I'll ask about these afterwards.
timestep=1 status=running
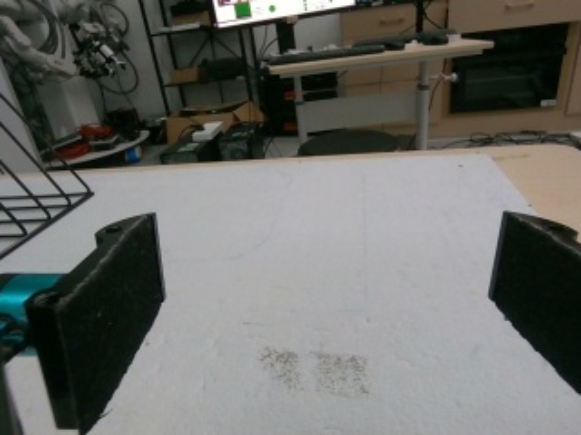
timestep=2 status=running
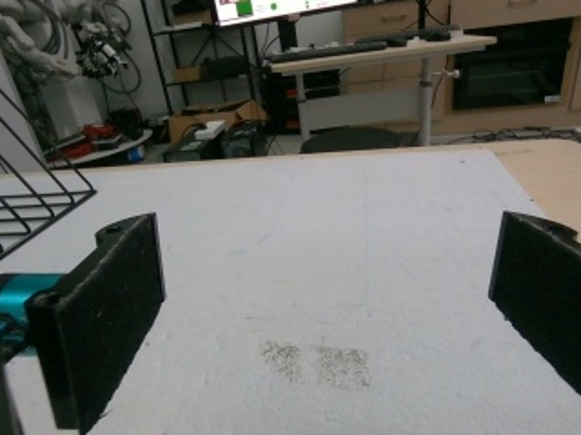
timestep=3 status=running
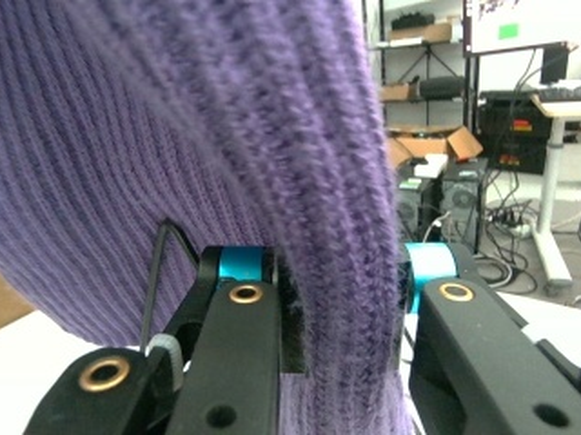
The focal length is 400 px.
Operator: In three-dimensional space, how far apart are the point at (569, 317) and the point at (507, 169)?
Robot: About 2.51 m.
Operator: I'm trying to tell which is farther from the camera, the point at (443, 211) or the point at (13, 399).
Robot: The point at (443, 211).
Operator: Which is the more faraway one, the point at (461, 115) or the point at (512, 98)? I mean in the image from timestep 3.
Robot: The point at (461, 115).
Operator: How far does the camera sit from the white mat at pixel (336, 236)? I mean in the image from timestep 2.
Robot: About 0.28 m.
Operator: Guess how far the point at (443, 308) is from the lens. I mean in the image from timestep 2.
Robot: About 0.21 m.
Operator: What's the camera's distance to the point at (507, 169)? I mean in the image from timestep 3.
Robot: About 2.54 m.
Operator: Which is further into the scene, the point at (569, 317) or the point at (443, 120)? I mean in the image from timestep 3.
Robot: The point at (443, 120).
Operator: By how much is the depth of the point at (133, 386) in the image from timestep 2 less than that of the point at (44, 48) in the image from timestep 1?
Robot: 2.33 m.
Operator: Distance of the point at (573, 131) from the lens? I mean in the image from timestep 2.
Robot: About 2.26 m.
